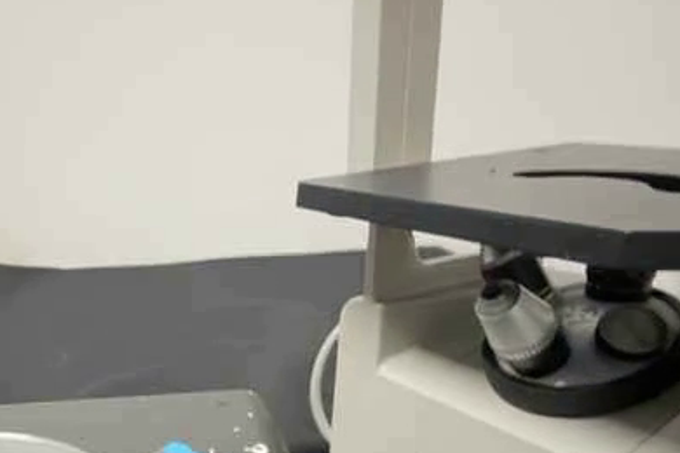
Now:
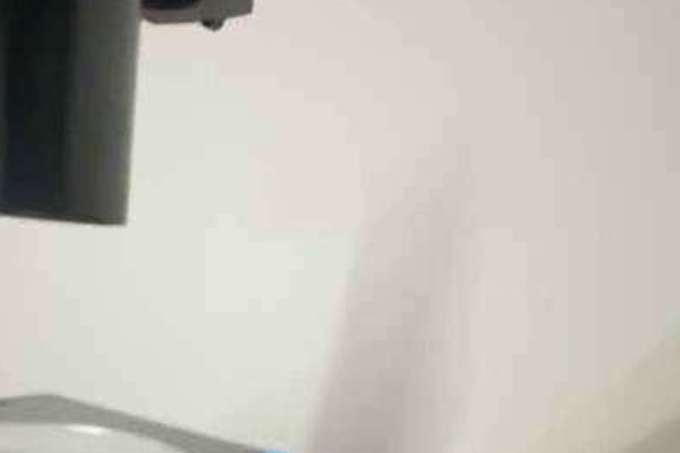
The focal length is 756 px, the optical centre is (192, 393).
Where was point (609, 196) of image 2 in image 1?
out of view
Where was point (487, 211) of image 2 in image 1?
out of view
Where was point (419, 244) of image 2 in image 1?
out of view
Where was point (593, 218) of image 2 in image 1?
out of view
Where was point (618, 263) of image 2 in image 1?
out of view
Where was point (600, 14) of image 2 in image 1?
out of view
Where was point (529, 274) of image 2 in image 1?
out of view
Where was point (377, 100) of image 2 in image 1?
out of view
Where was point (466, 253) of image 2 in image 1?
out of view
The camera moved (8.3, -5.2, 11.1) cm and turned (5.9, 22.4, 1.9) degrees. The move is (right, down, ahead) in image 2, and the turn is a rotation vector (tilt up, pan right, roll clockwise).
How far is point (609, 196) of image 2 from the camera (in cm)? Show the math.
Same point in image 1: out of view, so can't triangulate
Estimated depth ~ 34.4 cm
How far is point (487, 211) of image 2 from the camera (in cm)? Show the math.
Same point in image 1: out of view, so can't triangulate
Estimated depth ~ 37.3 cm
